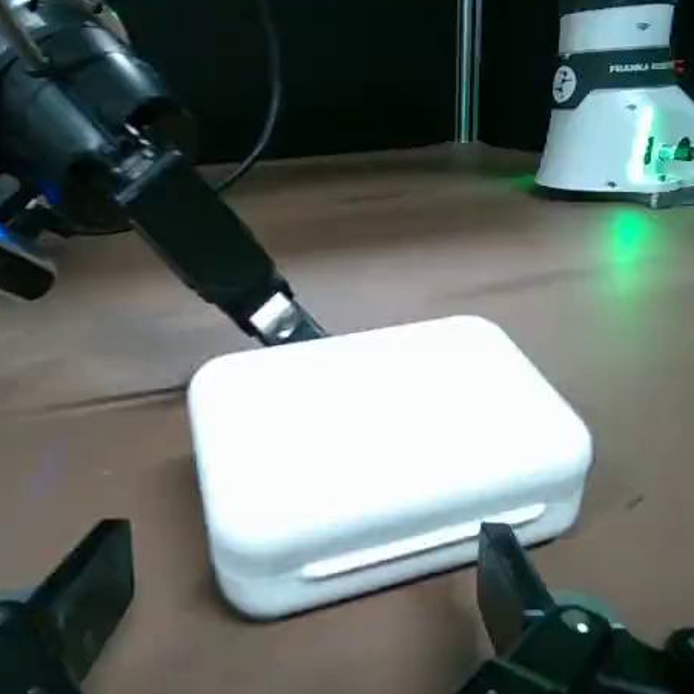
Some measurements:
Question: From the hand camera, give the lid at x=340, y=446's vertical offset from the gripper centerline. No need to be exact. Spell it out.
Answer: Two centimetres up.

